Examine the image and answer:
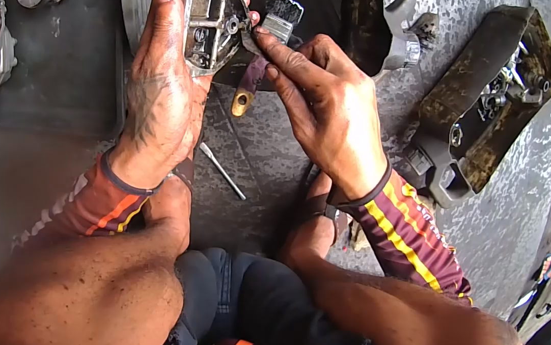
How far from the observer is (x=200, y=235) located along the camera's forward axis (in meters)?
0.515

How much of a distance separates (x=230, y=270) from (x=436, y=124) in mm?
334

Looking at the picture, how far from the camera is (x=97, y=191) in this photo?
0.215 metres

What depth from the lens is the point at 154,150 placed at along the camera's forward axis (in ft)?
0.660

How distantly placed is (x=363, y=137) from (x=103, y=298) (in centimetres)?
21.2

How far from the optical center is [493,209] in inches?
23.49

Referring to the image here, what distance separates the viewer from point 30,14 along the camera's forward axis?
0.301 m

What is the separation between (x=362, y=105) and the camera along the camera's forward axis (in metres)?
0.230

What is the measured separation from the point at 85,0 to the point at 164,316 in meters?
0.386

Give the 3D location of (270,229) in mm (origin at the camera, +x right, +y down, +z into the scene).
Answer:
(-6, 98, 533)

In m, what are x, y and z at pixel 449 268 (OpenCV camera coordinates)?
(0.191, 0.107, 0.291)

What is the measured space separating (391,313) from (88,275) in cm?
21.0

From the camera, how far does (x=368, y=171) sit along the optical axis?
0.256 metres

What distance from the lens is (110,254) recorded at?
0.191 meters

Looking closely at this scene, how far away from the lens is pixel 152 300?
6.79 inches

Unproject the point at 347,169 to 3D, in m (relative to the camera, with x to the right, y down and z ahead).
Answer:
(0.059, -0.001, 0.249)
